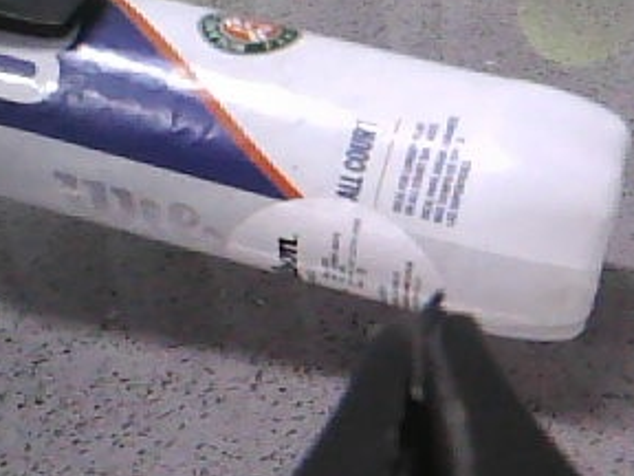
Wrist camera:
[INFO] depth of pixel (x=40, y=197): 33.3 cm
[INFO] true distance pixel (x=166, y=252) to the can at (x=326, y=150): 13.5 cm
